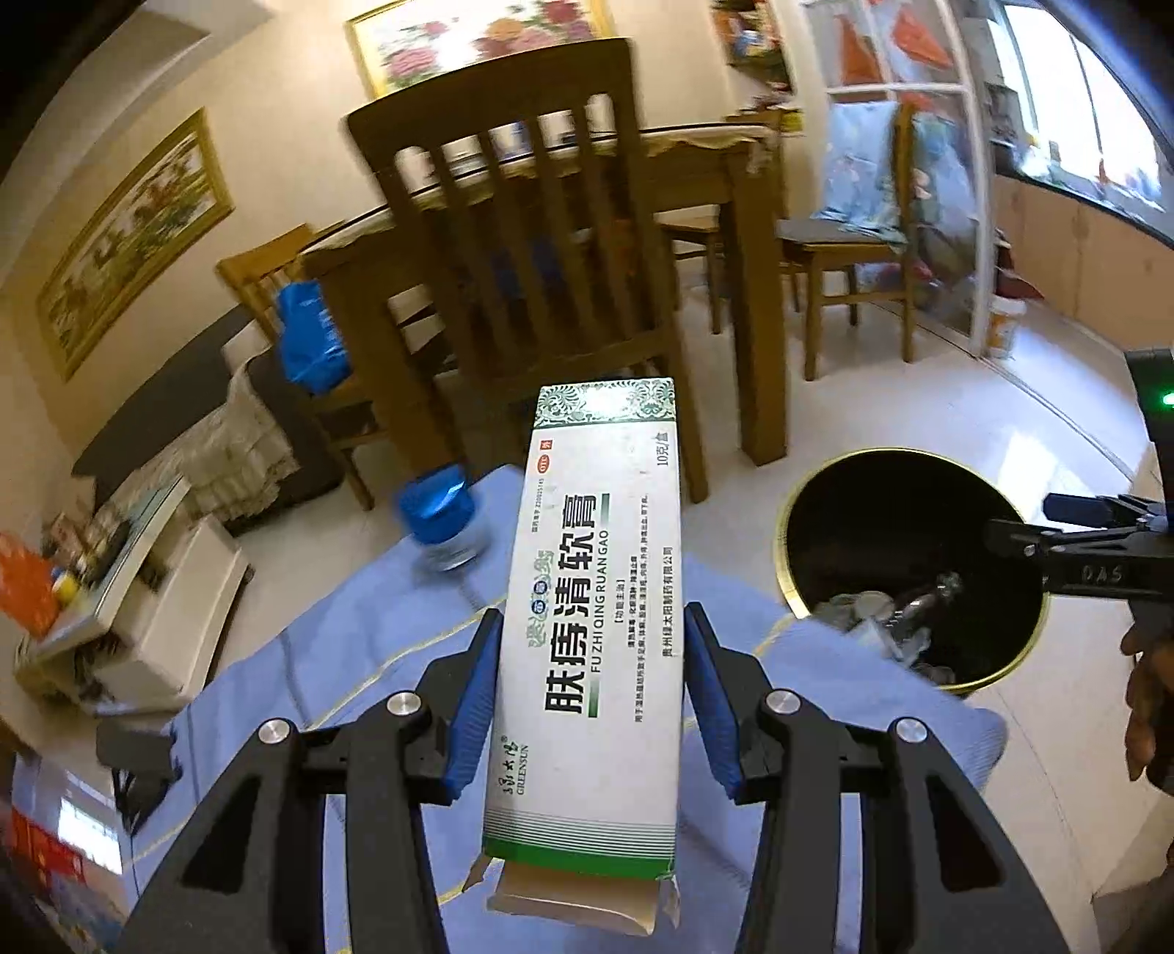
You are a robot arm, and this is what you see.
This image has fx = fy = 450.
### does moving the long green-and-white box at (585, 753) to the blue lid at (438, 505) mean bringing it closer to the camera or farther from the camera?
farther

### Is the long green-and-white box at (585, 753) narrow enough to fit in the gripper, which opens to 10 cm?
yes

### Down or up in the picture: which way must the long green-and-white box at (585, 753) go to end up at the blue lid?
up

